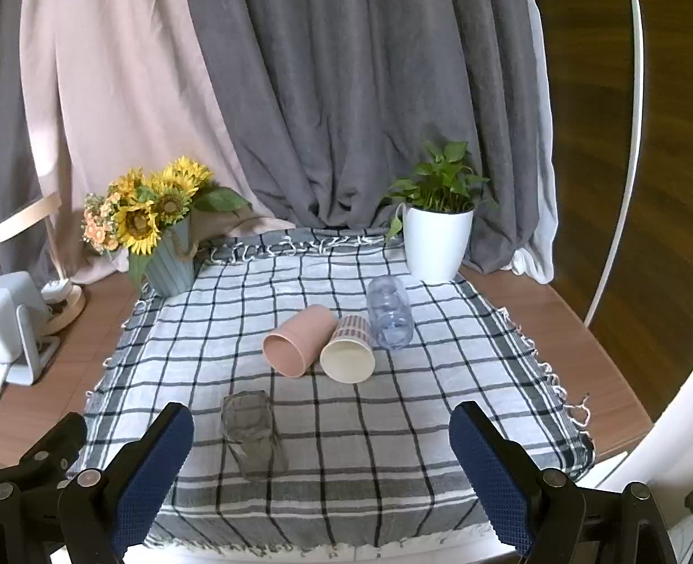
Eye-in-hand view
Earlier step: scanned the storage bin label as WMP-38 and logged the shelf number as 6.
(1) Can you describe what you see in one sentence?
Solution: Between two dark gripper fingers, I see a table with a checked cloth holding two cups lying on their sides, two clear containers, a vase of sunflowers and a white pot with a leafy plant, with pink and grey curtains behind.
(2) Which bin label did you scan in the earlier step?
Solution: The bin label I scanned was WMP-38.
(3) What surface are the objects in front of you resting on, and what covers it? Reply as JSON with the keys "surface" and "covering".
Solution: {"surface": "brown wooden table", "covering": "black and white checked cloth with fringed edges"}
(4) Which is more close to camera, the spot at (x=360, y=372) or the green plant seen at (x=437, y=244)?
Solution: the spot at (x=360, y=372)
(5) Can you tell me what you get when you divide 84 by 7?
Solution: 84 divided by 7 is 12.
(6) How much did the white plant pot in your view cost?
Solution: I can't tell what the white pot cost from the picture.
